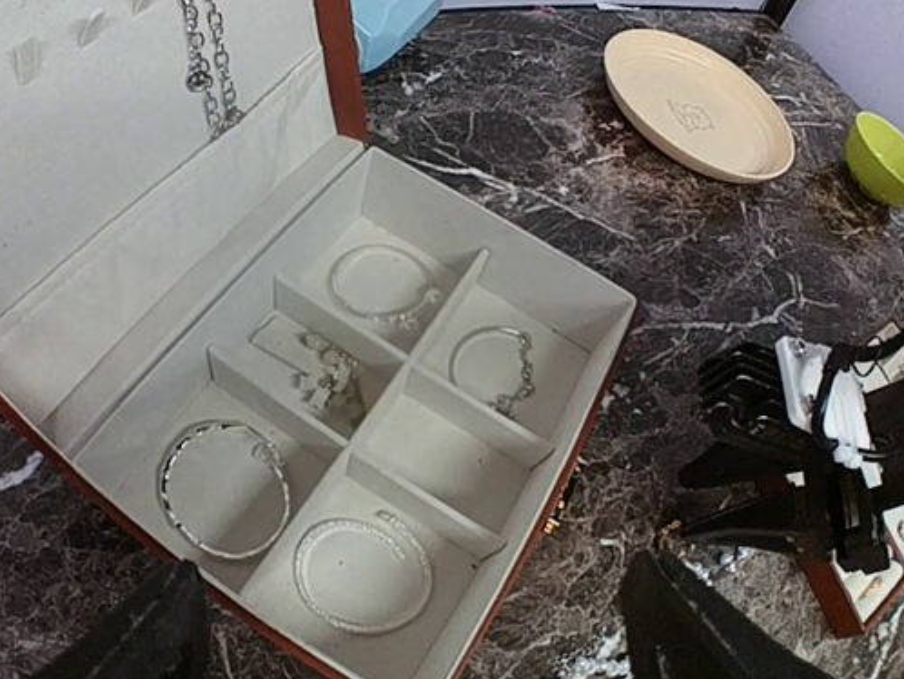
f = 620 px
With x growing to the right, is centre_x minus the box lid's x greater than zero? -> yes
If this photo were rotated 180 degrees, would the box lid end up right of centre? -> yes
